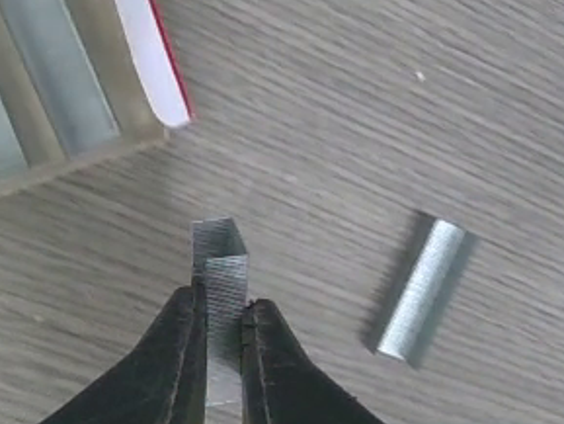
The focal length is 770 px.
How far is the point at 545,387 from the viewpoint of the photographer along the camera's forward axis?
0.678ft

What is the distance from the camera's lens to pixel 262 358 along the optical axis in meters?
0.108

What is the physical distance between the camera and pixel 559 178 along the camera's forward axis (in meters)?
0.195

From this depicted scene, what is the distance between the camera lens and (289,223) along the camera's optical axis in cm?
17.7

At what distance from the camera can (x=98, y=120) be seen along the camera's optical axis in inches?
6.29

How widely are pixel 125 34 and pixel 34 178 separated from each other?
36 millimetres

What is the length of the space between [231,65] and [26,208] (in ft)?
0.176

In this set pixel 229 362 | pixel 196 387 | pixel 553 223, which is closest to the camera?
pixel 196 387

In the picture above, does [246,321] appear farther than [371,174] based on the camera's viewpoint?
No

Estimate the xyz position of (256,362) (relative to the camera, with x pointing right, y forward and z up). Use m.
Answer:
(-0.004, 0.107, -0.021)

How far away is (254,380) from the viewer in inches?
3.98

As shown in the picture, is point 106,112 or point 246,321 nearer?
point 246,321

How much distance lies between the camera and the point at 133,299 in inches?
6.69

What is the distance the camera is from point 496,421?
0.204 meters

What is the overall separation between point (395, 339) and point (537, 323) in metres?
0.041

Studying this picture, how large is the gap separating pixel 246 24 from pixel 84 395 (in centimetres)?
9.7

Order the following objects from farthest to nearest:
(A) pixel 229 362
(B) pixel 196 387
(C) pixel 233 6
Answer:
1. (C) pixel 233 6
2. (A) pixel 229 362
3. (B) pixel 196 387

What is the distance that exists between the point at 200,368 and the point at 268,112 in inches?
2.59

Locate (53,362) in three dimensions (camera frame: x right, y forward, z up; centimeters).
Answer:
(-5.1, 16.8, -3.4)

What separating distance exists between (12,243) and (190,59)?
55mm

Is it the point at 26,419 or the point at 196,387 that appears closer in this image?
the point at 196,387

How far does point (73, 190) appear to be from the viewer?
0.530 ft

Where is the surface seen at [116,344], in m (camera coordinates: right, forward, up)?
(-0.038, 0.171, -0.030)
